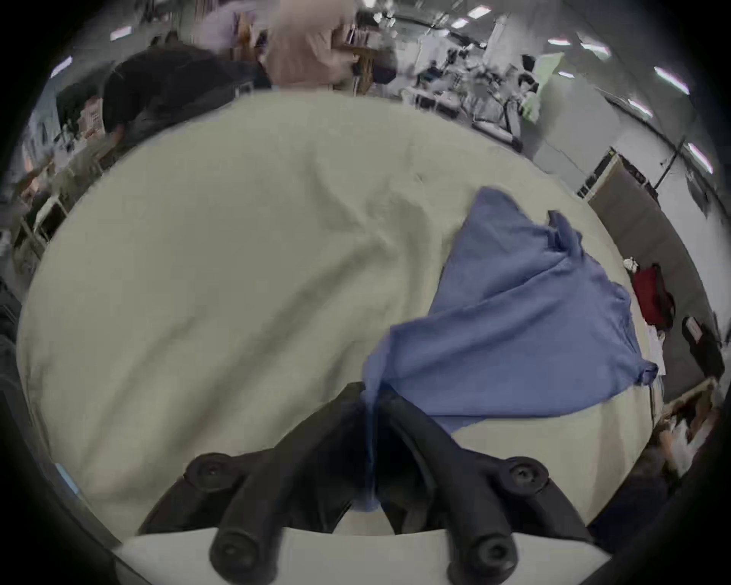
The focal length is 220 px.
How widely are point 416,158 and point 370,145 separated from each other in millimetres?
86

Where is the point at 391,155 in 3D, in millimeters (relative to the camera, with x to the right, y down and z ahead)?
(43, -232, 318)

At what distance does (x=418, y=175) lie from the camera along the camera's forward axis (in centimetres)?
29.6

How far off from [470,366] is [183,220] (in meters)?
0.32

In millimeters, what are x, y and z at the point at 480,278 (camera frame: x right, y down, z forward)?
(104, -13, 181)

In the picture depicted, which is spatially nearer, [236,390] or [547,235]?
[236,390]

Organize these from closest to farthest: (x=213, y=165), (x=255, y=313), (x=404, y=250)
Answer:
(x=255, y=313), (x=404, y=250), (x=213, y=165)

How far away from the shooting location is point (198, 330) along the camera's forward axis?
0.13 metres

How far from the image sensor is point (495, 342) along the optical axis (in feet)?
0.49

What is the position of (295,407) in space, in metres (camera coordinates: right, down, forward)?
(-0.047, 0.076, 0.126)

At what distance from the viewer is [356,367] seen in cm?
14.5

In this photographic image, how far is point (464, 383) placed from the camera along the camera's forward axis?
135 mm

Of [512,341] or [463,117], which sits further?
[463,117]

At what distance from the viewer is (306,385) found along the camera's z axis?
0.13 meters

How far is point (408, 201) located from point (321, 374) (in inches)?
8.59

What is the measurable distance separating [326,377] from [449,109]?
3.83 m

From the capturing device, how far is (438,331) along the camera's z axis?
0.470ft

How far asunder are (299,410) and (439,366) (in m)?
0.10

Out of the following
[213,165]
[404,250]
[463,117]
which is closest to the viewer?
[404,250]

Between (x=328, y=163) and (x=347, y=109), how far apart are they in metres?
0.38

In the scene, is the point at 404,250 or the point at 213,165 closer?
the point at 404,250

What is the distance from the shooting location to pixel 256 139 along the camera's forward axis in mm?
302

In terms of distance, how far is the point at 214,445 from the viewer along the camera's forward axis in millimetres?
99
